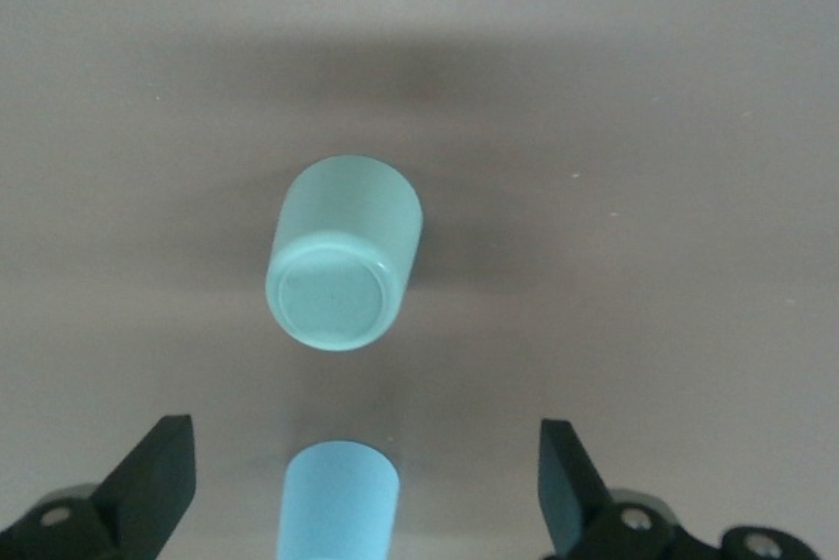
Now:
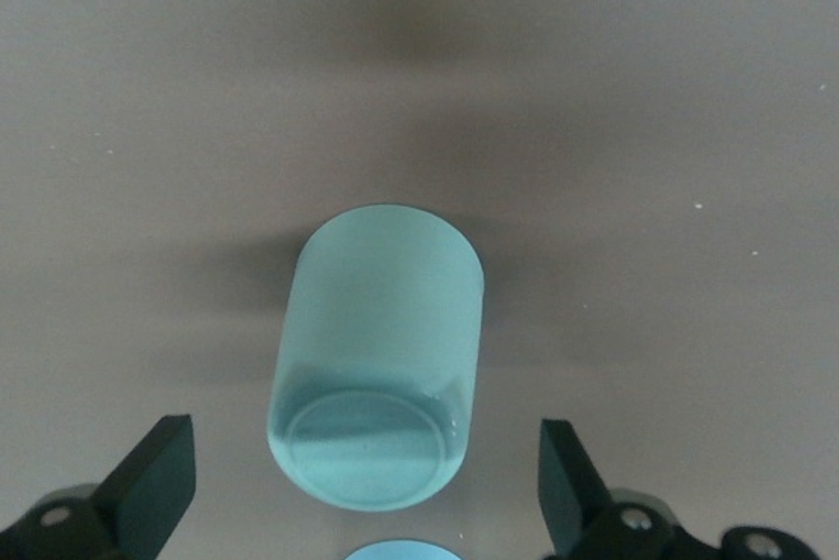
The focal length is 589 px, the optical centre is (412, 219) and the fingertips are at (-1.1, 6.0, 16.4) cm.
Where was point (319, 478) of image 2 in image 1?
[298, 318]
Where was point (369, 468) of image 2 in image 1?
[333, 309]
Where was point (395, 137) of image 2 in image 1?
[366, 106]
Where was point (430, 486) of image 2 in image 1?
[373, 329]
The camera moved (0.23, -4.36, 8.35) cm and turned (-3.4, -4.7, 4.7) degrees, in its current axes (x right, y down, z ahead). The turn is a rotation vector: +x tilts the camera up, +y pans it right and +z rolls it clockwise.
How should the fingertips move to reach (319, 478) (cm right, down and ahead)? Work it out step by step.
Match in image 1: (298, 318)
Lens distortion: small
With the camera's turn undone = (298, 318) rotated by (3.4, 4.7, -4.7) degrees = (355, 288)
Parallax in y = 288 − 478 = -190 px
Pixels from centre = 288 − 219 = 69 px
Depth = (focal length × move down − pixels from centre × move ahead) ÷ parallax = (589 × (-4.36) − 69 × 8.35) ÷ (-190) = (-2568.04 − 576.15) ÷ (-190) = -3144.19 ÷ (-190) = 16.5 cm
Right of the camera = (x − centre x) × depth ÷ focal length = (319 − 412) × 16.5 ÷ 589 = -2.6 cm
Down from the camera = (y − centre y) × depth ÷ focal length = (478 − 219) × 16.5 ÷ 589 = 7.3 cm
Offset = (right, down, depth) − fingertips = (-2.6, 7.3, 16.5) − (-1.1, 6.0, 16.4) = (-1.5, 1.3, 0.1) cm
Would the fingertips close on that exact spot? maybe
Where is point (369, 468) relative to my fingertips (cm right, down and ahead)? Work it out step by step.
Match in image 1: (333, 309)
Lens distortion: small
With the camera's turn undone = (333, 309) rotated by (3.4, 4.7, -4.7) degrees = (388, 277)
Parallax in y = 277 − 468 = -191 px
Pixels from centre = 277 − 219 = 58 px
Depth = (focal length × move down − pixels from centre × move ahead) ÷ parallax = (589 × (-4.36) − 58 × 8.35) ÷ (-191) = (-2568.04 − 484.3) ÷ (-191) = -3052.34 ÷ (-191) = 16.0 cm
Right of the camera = (x − centre x) × depth ÷ focal length = (369 − 412) × 16.0 ÷ 589 = -1.2 cm
Down from the camera = (y − centre y) × depth ÷ focal length = (468 − 219) × 16.0 ÷ 589 = 6.8 cm
Offset = (right, down, depth) − fingertips = (-1.2, 6.8, 16.0) − (-1.1, 6.0, 16.4) = (-0.1, 0.8, -0.4) cm
Would the fingertips close on that exact spot? yes
